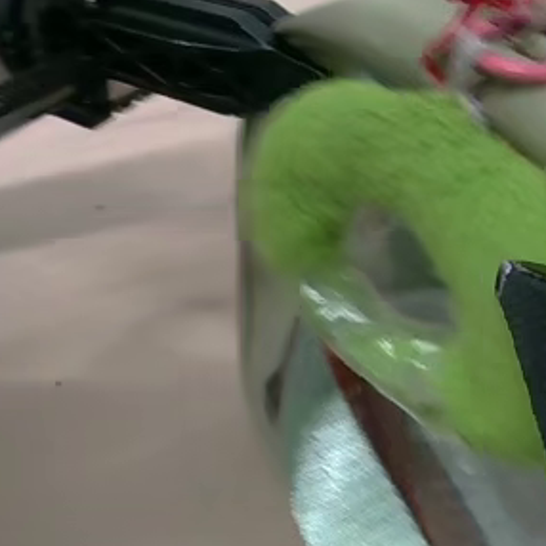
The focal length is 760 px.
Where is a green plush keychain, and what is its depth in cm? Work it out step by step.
Position in the image: (354, 144)
Edge pixels: (344, 362), (521, 156)
Apparent size = sqrt((521 - 344)**2 + (362 - 156)**2) = 272 px
Physical size ~ 4.5 cm
Distance = focal length * physical size / apparent size = 760 * 4.5 / 272 = 12.6 cm
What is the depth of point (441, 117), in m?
0.127
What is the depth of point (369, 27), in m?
0.161
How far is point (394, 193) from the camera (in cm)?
12.7
